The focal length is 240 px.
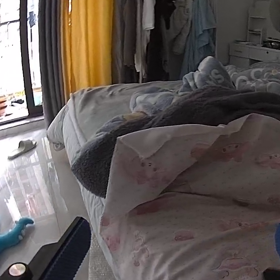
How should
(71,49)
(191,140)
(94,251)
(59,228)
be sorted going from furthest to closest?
(71,49) > (59,228) > (94,251) > (191,140)

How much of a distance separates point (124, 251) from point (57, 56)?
5.381ft

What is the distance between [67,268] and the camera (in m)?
0.091

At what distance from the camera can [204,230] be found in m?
0.327

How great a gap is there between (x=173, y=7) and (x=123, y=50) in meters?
0.537

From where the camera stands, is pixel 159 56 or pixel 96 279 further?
pixel 159 56

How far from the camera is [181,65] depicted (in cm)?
214.7

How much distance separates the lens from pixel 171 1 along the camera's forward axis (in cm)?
167.9

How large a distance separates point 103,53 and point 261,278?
1899 millimetres

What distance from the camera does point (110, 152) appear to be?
1.239ft

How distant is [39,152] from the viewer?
1.581 m

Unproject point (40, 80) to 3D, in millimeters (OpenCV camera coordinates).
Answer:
(-779, -455, 1715)

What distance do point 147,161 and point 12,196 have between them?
3.564 feet

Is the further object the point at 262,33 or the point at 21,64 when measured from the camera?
the point at 262,33

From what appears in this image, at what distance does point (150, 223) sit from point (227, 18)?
8.267 ft

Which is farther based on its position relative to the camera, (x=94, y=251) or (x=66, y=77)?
(x=66, y=77)

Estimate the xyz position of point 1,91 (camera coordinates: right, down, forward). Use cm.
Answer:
(-171.7, -59.5, 255.9)

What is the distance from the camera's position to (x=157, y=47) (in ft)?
5.901

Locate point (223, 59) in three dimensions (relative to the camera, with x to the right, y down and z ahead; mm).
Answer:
(885, -892, 2418)

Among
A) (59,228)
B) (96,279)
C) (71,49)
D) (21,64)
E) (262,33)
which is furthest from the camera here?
(262,33)

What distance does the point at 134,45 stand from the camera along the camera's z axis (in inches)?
70.54

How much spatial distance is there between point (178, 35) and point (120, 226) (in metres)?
1.983

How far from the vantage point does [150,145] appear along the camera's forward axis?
1.171ft
